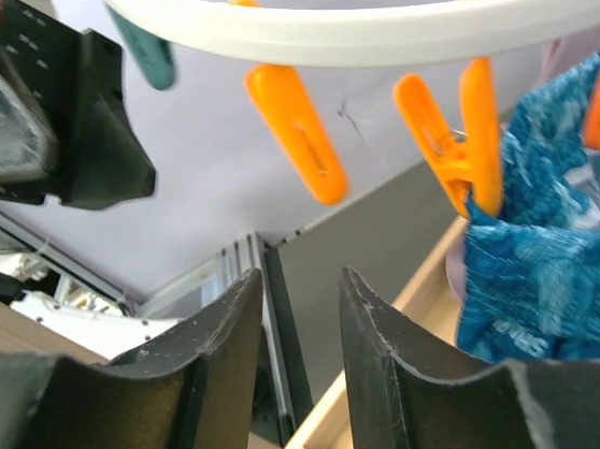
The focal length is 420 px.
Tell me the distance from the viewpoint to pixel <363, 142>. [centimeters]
about 72.7cm

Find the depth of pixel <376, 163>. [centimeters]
about 75.9cm

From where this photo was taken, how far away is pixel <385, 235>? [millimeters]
about 630mm

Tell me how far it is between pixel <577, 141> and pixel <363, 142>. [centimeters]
about 52.9cm

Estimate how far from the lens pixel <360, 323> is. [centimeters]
about 9.9cm

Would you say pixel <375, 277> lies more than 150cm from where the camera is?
nope

